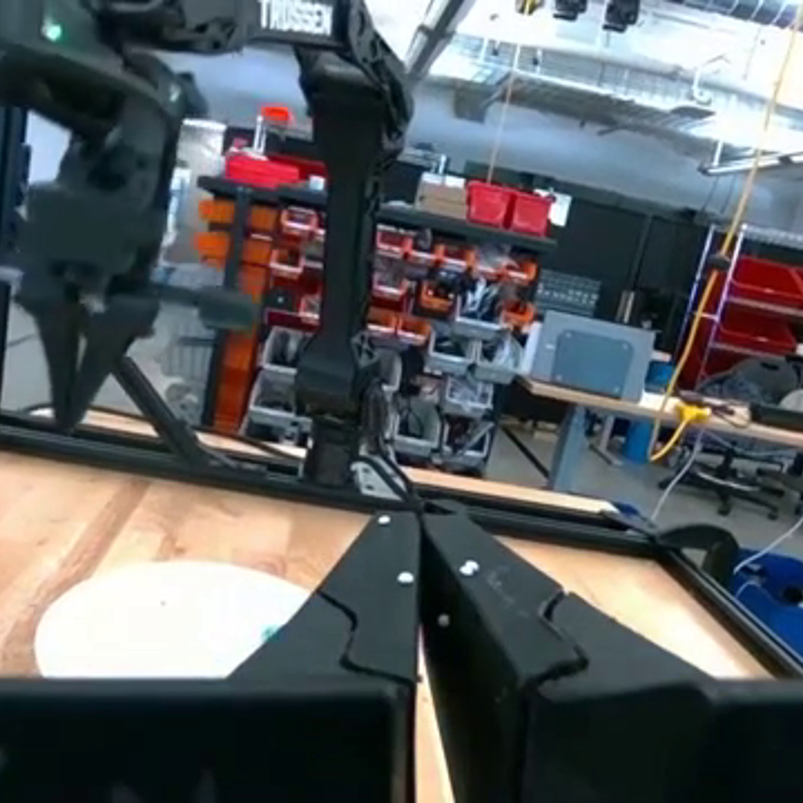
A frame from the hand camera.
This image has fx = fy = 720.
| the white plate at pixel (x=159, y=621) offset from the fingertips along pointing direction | 27.2cm. |
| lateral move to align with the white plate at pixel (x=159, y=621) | Left: 12.7cm. |
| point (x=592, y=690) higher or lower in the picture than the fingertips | Lower. |
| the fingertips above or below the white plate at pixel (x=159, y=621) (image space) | Above. |
